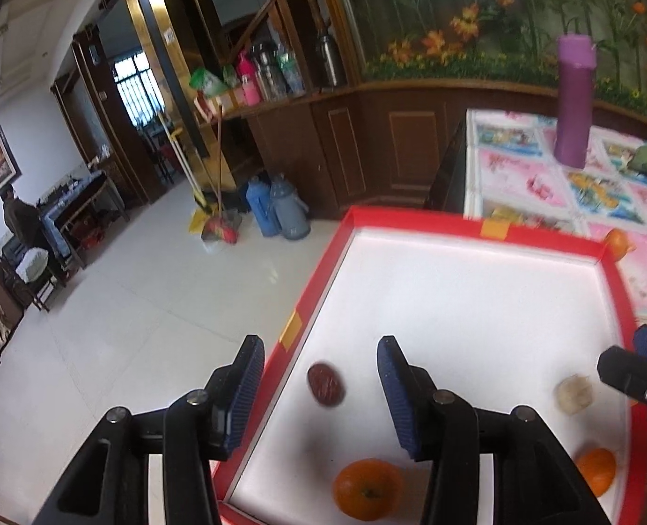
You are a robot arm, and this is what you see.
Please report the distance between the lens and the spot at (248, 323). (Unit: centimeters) About 128.4 cm
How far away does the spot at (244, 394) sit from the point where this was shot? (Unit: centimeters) About 8.6 cm
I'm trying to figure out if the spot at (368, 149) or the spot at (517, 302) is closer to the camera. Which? The spot at (517, 302)
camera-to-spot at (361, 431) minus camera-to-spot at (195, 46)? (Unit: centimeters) About -119.6 cm
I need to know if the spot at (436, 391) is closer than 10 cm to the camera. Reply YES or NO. YES
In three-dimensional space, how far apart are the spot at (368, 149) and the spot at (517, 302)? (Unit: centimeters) About 138.3 cm
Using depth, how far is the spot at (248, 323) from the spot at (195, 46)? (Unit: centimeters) About 174.9 cm
